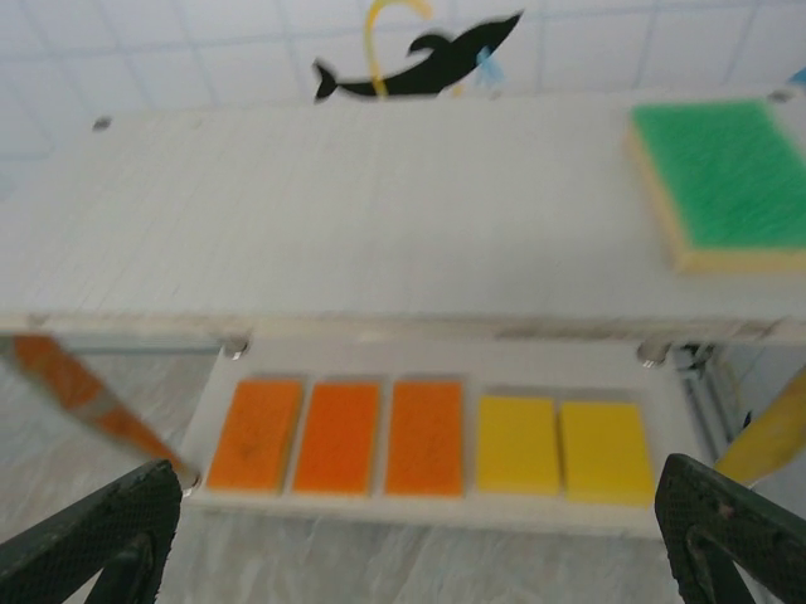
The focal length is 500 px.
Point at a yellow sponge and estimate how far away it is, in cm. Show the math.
Location: (606, 456)
Edge pixels: (607, 402), (607, 502)
Span in pixels = 502 - 402 = 100 px
Real span: about 8.9 cm
Depth = focal length * real span / span in pixels = 500 * 8.9 / 100 = 44.5 cm
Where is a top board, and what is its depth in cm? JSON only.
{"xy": [485, 217], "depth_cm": 25.4}
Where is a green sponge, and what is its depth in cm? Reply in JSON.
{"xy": [723, 170], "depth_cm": 23.2}
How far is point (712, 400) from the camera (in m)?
0.589
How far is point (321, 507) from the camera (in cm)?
44.4
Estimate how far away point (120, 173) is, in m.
0.315
